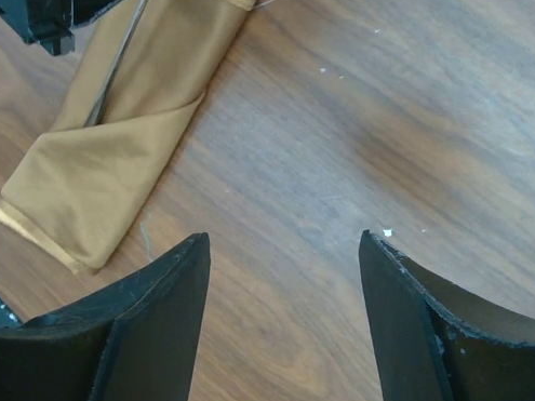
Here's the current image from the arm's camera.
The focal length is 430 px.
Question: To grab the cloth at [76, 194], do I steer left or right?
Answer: Left.

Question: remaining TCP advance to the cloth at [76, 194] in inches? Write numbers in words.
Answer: Five inches.

